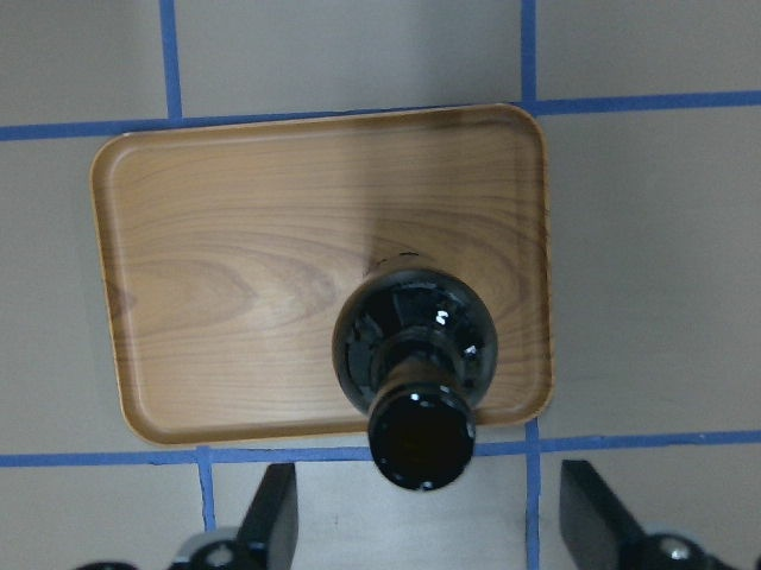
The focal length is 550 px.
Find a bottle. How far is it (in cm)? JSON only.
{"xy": [413, 335], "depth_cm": 20.4}
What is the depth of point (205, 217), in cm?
38.6
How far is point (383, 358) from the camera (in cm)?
20.3
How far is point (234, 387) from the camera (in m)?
0.402
